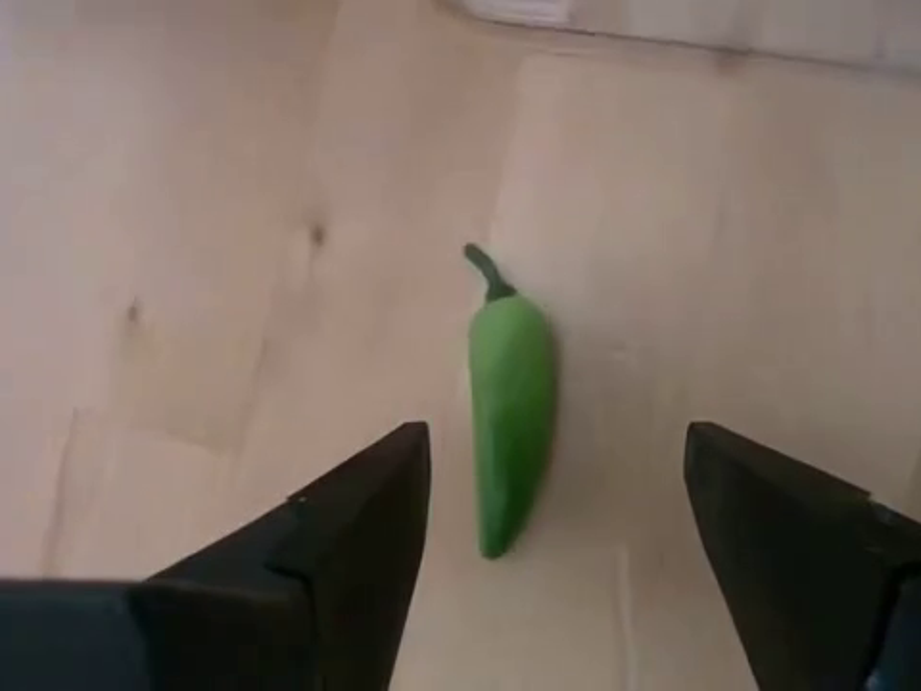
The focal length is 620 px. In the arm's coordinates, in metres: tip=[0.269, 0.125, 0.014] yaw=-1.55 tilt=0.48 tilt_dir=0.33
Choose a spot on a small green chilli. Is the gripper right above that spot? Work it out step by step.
Small green chilli: at (511, 400)
Spot straight below the gripper: (573, 453)
Error right in the image ≈ -0.012 m
Error up in the image ≈ 0.011 m
Image right, in the arm's axes = (cos(yaw), sin(yaw)) = (cos(-1.55), sin(-1.55)) = (0.021, -1.000)
Image up, in the arm's axes = (-sin(yaw), cos(yaw)) = (1.000, 0.021)
Move = error right × image right + error up × image up = -0.012 × (0.021, -1.000) + 0.011 × (1.000, 0.021) = (0.011, 0.012) m
Goal = tip + move = (0.269, 0.125) + (0.011, 0.012) = (0.280, 0.137) m
Distance to move = √(0.011² + 0.012²) = 0.016 m
Lined up (within 0.02 m)? 0.016 < 0.02, so yes
